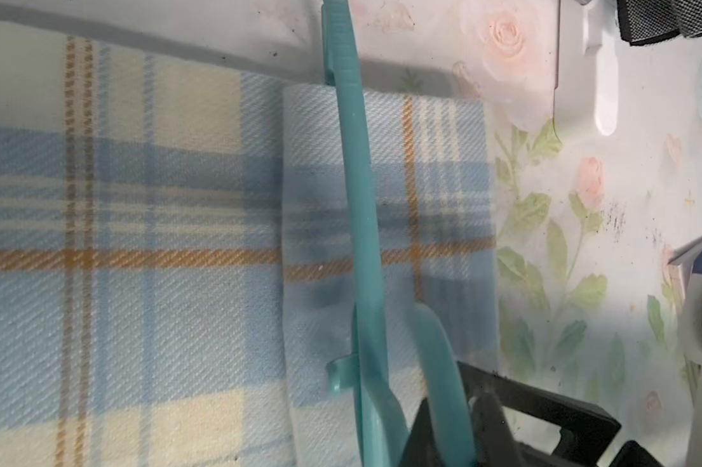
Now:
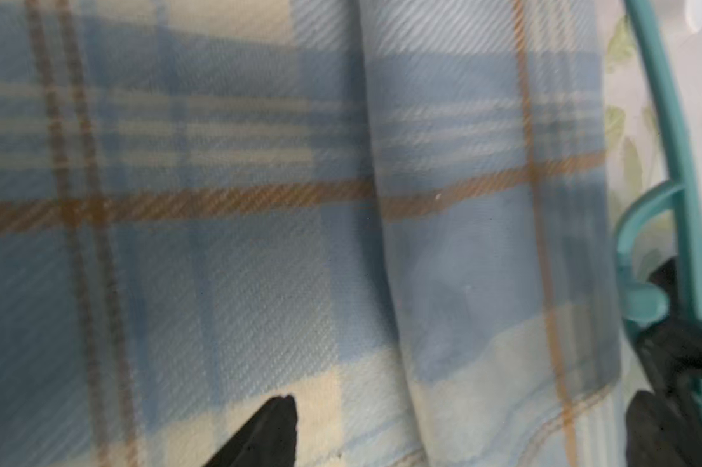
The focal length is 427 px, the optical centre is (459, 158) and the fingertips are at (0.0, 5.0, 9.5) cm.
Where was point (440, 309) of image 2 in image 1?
[316, 352]
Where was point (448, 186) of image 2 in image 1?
[335, 260]
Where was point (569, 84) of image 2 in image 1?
[453, 186]
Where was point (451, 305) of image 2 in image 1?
[327, 350]
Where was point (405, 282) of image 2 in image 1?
[290, 328]
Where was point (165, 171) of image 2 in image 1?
[136, 235]
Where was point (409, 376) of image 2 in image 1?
[289, 401]
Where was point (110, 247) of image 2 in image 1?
[92, 283]
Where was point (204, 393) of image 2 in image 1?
[138, 392]
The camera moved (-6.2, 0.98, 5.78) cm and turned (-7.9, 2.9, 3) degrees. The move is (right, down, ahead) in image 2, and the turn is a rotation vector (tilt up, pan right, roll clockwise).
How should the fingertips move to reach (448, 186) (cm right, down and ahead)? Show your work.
In image 1: (335, 260)
Lens distortion: small
Corrected for the turn = (335, 260) rotated by (7.9, -2.9, -3) degrees = (318, 207)
Disparity in x = 318 - 448 = -130 px
Pixels from centre = 318 - 459 = -141 px
Depth = (focal length × move right - pixels from centre × move ahead) / disparity = (427 × (-6.2) - (-141) × 5.78) / (-130) = (-2647.4 - (-814.98)) / (-130) = -1832.42 / (-130) = 14.1 cm
Right of the camera = (x - centre x) × depth / focal length = (448 - 459) × 14.1 / 427 = -0.4 cm
Down from the camera = (y - centre y) × depth / focal length = (186 - 158) × 14.1 / 427 = 0.9 cm
From the fingertips = (right, down, depth) - fingertips = (-0.4, 0.9, 14.1) - (0.0, 5.0, 9.5) = (-0.4, -4.1, 4.6) cm
Between the fingers? no
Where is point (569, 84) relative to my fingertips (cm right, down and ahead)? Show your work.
In image 1: (453, 186)
Lens distortion: small
Corrected for the turn = (453, 186) rotated by (7.9, -2.9, -3) degrees = (431, 128)
Disparity in x = 431 - 569 = -138 px
Pixels from centre = 431 - 459 = -28 px
Depth = (focal length × move right - pixels from centre × move ahead) / disparity = (427 × (-6.2) - (-28) × 5.78) / (-138) = (-2647.4 - (-161.84)) / (-138) = -2485.56 / (-138) = 18.0 cm
Right of the camera ≈ 4.6 cm
Down from the camera ≈ -2.9 cm
From the fingertips = (right, down, depth) - fingertips = (4.6, -2.9, 18.0) - (0.0, 5.0, 9.5) = (4.6, -7.9, 8.5) cm
Between the fingers? no
